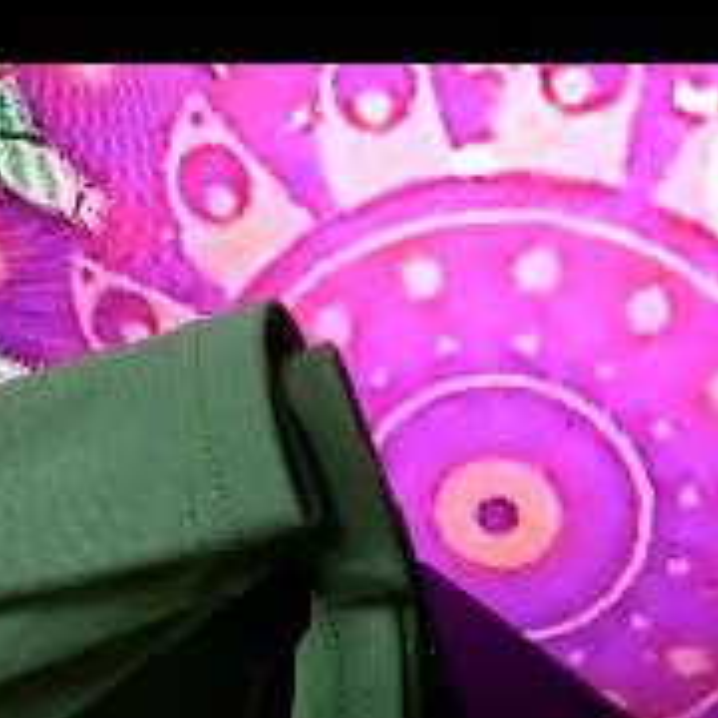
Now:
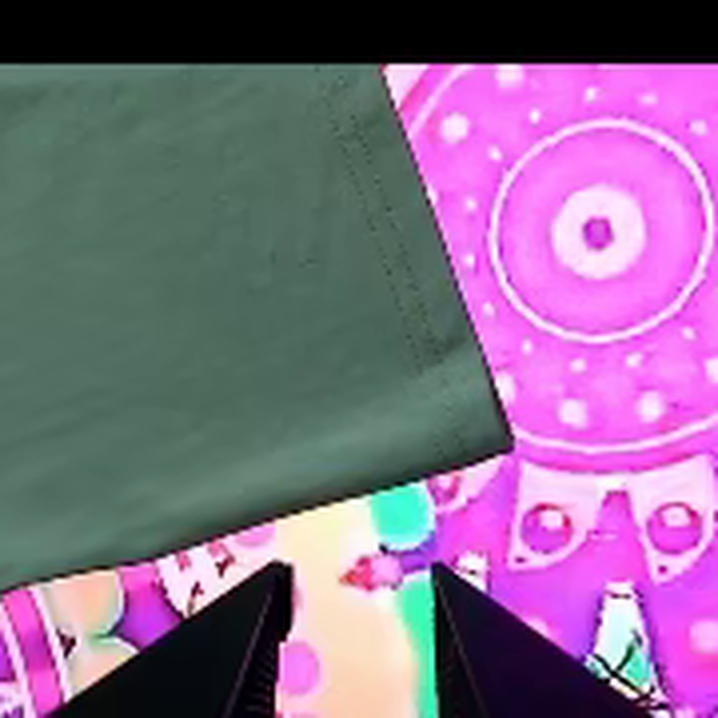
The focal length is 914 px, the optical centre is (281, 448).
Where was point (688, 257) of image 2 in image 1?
[619, 537]
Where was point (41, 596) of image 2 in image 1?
out of view
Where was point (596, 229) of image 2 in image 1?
[497, 514]
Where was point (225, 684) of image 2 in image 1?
on the gripper
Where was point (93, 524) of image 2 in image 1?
out of view
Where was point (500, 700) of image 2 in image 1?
on the gripper
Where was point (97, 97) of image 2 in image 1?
out of view
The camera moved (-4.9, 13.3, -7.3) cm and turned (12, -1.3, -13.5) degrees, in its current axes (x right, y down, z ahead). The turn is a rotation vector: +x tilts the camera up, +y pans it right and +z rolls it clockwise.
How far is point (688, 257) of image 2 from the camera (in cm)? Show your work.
Match in image 1: (619, 537)
Lens distortion: small
Corrected for the turn = (619, 537) rotated by (-12, 1.3, 13.5) degrees = (606, 823)
Parallax in y = 823 - 257 = 566 px
Pixels from centre = 823 - 448 = 375 px
Depth = (focal length * move down - pixels from centre * move ahead) / parallax = (914 * 13.3 - 375 * (-7.3)) / 566 = (12156.2 - (-2737.5)) / 566 = 14893.7 / 566 = 26.3 cm
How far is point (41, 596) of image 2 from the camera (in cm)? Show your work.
Match in image 1: out of view, so can't triangulate
Depth by eye: about 33.4 cm
